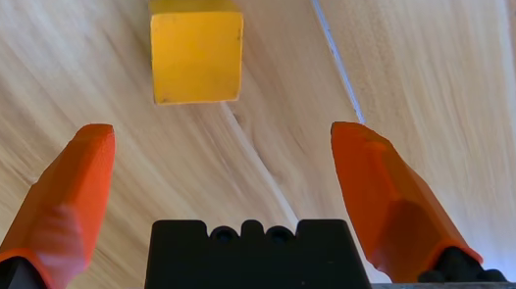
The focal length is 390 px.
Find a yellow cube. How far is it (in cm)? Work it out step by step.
Position in the image: (196, 32)
Edges: (152, 50), (241, 50)
Span in pixels = 241 - 152 = 89 px
Actual span ≈ 3.8 cm
Depth = focal length × actual span / span in pixels = 390 × 3.8 / 89 = 16.7 cm
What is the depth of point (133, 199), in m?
0.237
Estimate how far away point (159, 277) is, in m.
0.069
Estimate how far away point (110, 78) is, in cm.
20.2
